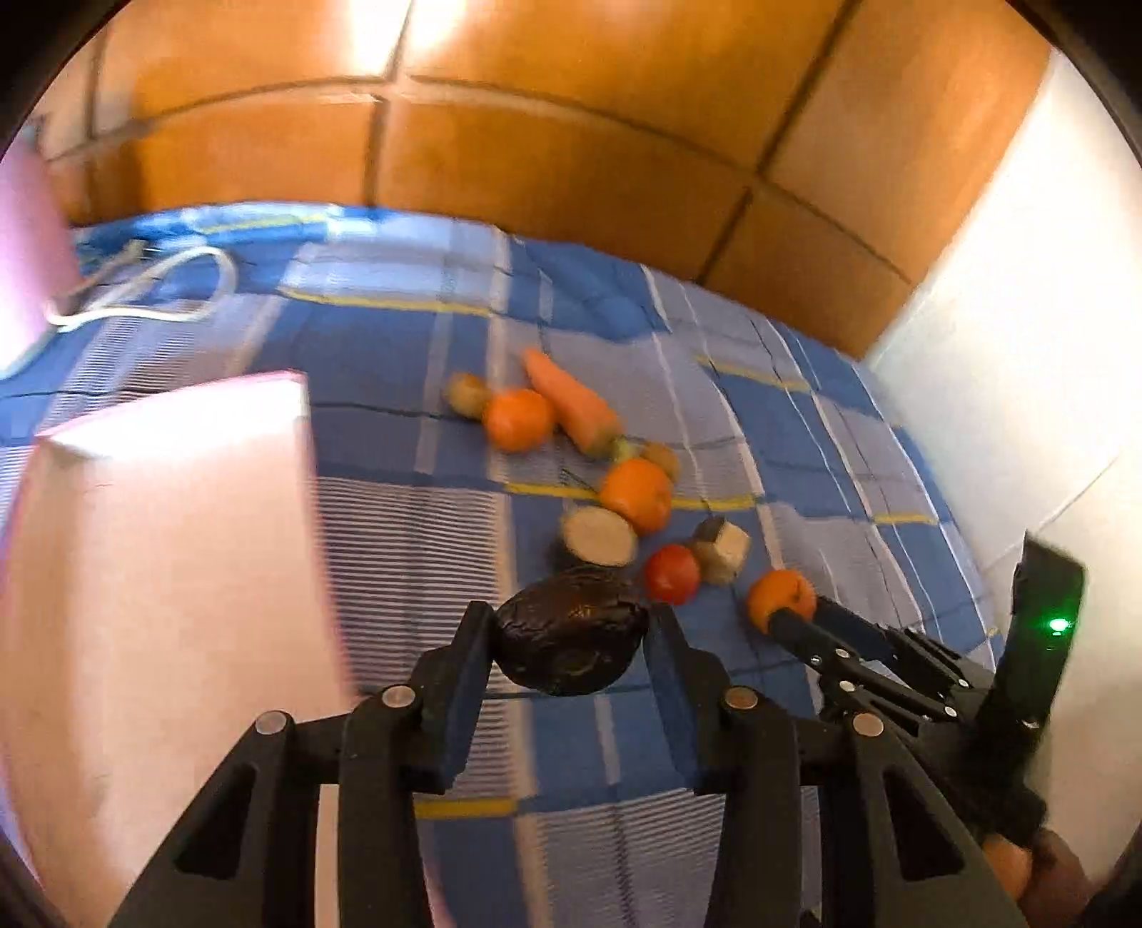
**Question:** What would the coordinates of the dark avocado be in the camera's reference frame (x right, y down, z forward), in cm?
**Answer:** (0.1, 3.6, 10.8)

